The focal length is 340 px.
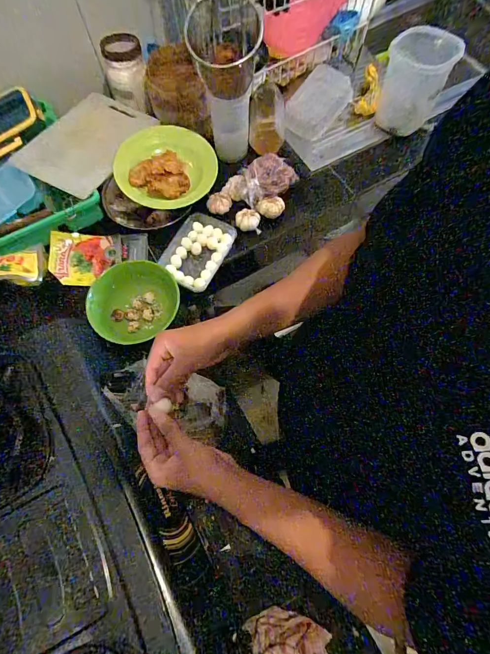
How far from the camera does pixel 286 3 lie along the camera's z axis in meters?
0.74

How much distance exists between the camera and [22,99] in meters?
0.75

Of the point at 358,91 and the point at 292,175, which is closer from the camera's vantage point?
the point at 292,175

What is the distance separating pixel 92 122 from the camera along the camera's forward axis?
806 millimetres

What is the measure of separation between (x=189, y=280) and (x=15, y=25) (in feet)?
2.28

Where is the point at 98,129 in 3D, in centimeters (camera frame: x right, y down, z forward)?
(-34.3, -46.0, 81.4)

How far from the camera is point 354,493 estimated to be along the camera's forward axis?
0.44m

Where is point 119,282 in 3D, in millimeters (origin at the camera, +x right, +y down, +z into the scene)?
(-249, -86, 675)

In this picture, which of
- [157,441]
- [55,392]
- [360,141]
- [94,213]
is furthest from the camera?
[360,141]

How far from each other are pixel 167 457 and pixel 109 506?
0.14 metres

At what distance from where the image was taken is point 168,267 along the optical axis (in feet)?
2.33

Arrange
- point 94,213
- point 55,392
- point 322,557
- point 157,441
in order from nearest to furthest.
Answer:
point 322,557 → point 157,441 → point 55,392 → point 94,213

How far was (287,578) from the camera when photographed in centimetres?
54.0

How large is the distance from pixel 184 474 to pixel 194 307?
0.49 meters

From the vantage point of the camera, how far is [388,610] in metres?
0.34

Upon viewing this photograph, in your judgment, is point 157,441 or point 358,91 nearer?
point 157,441

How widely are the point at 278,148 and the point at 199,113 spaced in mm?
195

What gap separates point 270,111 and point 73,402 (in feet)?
2.41

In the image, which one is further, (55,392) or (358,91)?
(358,91)

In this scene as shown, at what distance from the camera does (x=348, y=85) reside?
2.915 feet

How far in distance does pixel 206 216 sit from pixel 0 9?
61.0 centimetres

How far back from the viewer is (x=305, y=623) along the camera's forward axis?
0.50m

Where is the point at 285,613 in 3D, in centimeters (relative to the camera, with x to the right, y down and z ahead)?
(6.2, 44.2, 50.7)
